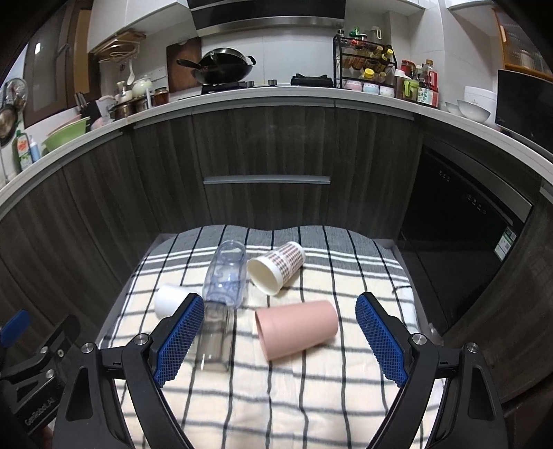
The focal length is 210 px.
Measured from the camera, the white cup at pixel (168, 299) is twenty-eight centimetres away.
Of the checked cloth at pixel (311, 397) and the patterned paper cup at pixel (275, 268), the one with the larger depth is the patterned paper cup.
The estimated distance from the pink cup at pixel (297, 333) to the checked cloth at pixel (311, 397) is ten centimetres.
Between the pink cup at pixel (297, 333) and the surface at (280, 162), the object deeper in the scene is the surface at (280, 162).
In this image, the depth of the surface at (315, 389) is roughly twenty-four centimetres.
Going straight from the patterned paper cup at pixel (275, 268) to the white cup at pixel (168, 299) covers eighteen centimetres.
